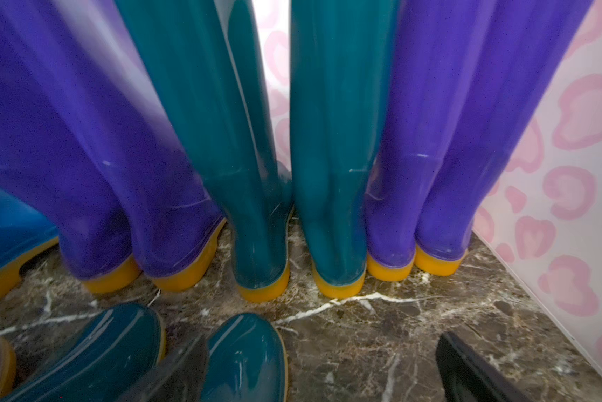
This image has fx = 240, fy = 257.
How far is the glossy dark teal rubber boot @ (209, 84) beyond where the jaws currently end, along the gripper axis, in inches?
Approx. 2.7 in.
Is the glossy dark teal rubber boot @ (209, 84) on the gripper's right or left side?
Left.
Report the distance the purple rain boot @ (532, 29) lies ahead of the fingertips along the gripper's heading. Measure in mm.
Approx. 102 mm.
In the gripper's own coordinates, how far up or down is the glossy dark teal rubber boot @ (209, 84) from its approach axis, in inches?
3.5 in up.
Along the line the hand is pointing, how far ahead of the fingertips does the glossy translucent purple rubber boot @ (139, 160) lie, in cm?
Approx. 11.6 cm.
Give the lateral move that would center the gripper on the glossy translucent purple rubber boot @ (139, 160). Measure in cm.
14.2 cm to the left.
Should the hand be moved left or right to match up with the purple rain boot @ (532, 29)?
Right.
